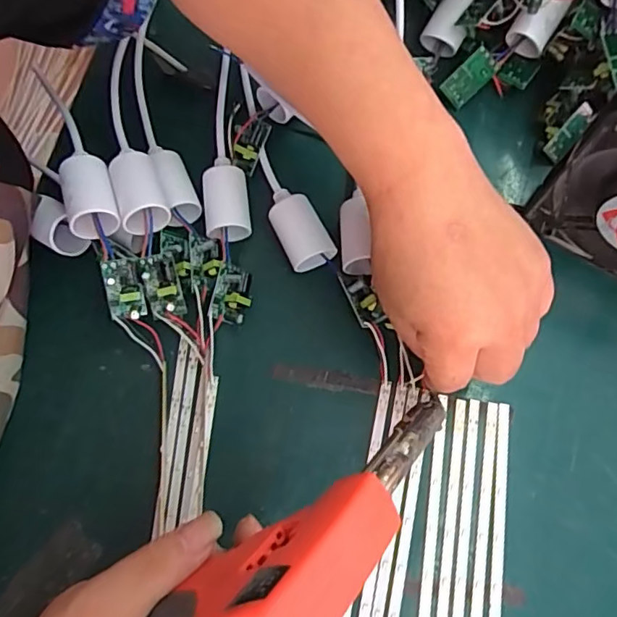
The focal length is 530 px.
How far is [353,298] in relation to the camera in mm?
332

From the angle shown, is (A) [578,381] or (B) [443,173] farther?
(A) [578,381]

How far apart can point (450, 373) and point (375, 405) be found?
0.08 m

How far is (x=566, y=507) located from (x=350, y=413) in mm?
135

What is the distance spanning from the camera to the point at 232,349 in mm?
333

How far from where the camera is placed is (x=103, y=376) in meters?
0.33

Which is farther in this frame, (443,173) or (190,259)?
(190,259)

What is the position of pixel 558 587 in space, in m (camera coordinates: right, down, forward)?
(0.140, 0.156, 0.298)

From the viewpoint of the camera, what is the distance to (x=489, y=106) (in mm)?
384

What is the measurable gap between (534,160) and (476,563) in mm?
266

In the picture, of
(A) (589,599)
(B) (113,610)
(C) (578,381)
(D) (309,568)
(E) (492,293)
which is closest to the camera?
(D) (309,568)

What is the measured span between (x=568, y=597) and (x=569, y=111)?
1.005 feet

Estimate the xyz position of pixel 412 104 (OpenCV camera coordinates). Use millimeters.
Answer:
(48, -94, 248)

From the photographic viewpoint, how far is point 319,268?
0.35 m

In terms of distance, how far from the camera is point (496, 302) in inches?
9.76

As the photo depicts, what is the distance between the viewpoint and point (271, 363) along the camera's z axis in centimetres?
33.2

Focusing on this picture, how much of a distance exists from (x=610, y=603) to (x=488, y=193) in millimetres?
236

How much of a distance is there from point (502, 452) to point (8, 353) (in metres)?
0.30

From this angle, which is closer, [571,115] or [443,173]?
[443,173]

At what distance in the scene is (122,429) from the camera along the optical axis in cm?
32.1

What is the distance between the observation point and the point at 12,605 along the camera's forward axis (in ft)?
0.97

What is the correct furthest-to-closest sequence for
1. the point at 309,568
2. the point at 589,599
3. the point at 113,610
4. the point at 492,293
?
the point at 589,599, the point at 492,293, the point at 113,610, the point at 309,568

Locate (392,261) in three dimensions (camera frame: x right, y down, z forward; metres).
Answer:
(0.041, -0.023, 0.258)
